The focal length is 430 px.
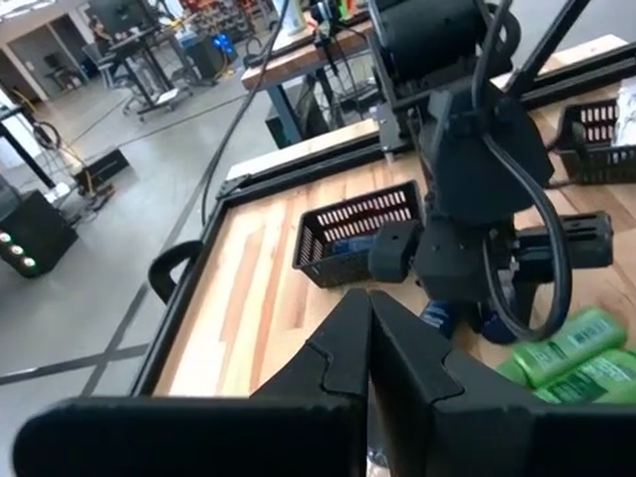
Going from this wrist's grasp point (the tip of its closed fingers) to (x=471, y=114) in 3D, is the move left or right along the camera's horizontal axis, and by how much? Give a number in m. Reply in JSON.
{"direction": "right", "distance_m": 0.067}

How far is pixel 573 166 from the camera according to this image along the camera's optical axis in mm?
468

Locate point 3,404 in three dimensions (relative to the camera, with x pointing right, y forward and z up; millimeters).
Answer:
(-1587, 2166, -839)

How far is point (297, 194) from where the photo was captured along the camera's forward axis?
2.465 feet

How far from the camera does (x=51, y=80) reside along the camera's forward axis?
5.305 m

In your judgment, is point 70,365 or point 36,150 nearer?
point 70,365

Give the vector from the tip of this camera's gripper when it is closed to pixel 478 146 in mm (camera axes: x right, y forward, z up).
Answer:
(73, 117, 69)

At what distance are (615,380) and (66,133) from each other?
19.735 ft

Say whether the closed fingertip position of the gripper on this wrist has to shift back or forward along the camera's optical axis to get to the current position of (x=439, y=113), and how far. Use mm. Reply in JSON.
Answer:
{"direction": "forward", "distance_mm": 130}

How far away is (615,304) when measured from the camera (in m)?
0.357

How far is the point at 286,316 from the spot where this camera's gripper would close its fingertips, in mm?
413

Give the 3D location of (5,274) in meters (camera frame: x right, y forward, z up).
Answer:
(-2.589, 3.577, -0.302)

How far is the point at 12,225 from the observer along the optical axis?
10.363 ft

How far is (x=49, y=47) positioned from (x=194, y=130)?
7.184 feet

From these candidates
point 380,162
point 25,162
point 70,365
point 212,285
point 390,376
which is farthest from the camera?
point 25,162

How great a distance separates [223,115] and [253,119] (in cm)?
71.5

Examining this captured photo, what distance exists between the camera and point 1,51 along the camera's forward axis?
16.292 feet

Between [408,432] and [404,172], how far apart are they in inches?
24.59

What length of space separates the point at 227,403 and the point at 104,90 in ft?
23.003

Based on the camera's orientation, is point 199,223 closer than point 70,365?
No

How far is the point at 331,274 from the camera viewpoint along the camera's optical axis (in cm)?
49.7

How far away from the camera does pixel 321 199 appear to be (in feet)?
2.304

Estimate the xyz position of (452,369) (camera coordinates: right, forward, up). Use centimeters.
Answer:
(2.1, 6.5, -2.0)

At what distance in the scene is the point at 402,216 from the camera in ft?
1.824

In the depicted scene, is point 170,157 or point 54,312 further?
point 170,157

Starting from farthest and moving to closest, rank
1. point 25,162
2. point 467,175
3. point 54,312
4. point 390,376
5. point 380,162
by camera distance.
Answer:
1. point 25,162
2. point 54,312
3. point 380,162
4. point 467,175
5. point 390,376

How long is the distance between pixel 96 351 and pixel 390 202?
7.131ft
